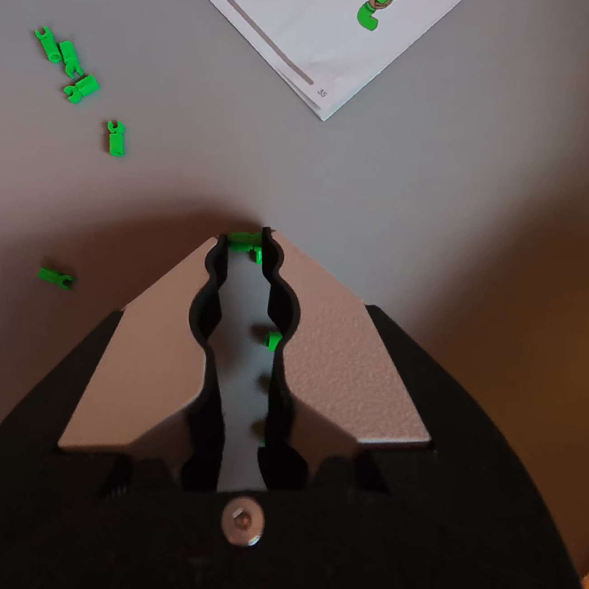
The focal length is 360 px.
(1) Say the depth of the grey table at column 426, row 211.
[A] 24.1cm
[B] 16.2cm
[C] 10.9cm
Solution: [B] 16.2cm
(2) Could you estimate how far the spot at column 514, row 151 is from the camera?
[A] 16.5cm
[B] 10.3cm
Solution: [A] 16.5cm
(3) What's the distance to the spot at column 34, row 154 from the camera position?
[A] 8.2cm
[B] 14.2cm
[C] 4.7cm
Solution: [B] 14.2cm
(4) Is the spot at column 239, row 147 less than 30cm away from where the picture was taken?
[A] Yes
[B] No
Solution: [A] Yes
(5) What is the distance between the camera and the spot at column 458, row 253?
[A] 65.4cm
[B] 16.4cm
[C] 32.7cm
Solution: [B] 16.4cm
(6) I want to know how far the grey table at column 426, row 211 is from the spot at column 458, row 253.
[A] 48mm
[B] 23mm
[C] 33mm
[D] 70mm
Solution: [B] 23mm
